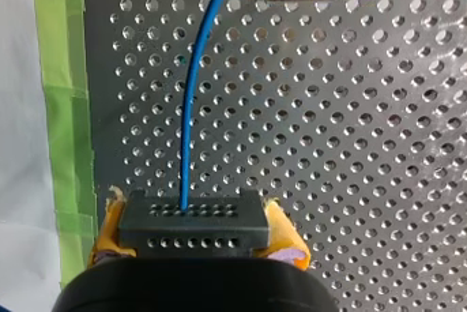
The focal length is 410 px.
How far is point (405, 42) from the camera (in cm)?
27.9
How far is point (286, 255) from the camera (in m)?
0.113
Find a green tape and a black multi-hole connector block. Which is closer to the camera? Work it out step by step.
Green tape: pixel (66, 76), depth ≈ 34.1 cm
Black multi-hole connector block: pixel (219, 229), depth ≈ 11.0 cm
Compare the depths: 11.0 < 34.1
Closer: black multi-hole connector block
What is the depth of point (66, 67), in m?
0.337
